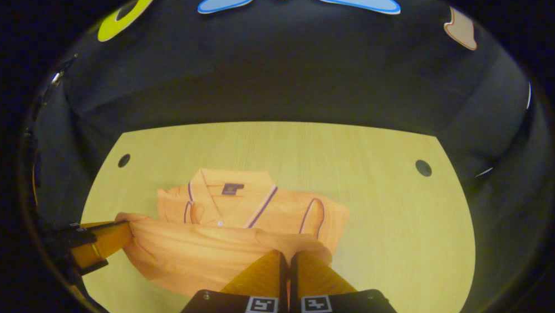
Which sits in front relative to the camera, the surface at x=266, y=263 or the surface at x=255, y=171?
(1) the surface at x=266, y=263 (2) the surface at x=255, y=171
(1)
Which is nearer in depth, the surface at x=266, y=278 or the surface at x=396, y=79?
(1) the surface at x=266, y=278 (2) the surface at x=396, y=79
(1)
Camera distance of the surface at x=147, y=158?
(1) 0.78 meters (2) 1.45 meters (3) 0.42 meters (4) 2.68 meters
(3)
Can you tell how far the surface at x=271, y=57 is from the camera?
(1) 0.20 meters (2) 0.13 meters (3) 0.08 meters (4) 0.31 meters
(4)
Give the depth of the surface at x=395, y=83 relative to the camera.
(1) 0.66 meters (2) 0.15 meters (3) 0.32 meters
(3)
